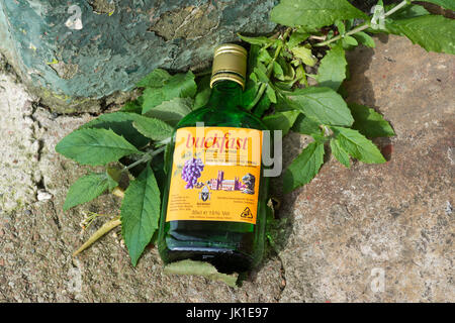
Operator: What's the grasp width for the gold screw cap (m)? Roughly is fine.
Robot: About 0.03 m
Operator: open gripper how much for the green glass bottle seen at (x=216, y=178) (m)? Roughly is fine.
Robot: About 0.09 m
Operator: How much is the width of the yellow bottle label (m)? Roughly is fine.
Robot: About 0.08 m
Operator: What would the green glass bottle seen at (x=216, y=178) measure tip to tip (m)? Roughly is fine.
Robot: About 0.19 m
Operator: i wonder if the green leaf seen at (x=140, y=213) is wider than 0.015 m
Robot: Yes
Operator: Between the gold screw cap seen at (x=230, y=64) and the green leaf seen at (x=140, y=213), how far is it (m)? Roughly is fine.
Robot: About 0.15 m
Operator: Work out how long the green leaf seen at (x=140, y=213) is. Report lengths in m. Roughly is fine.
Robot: About 0.09 m
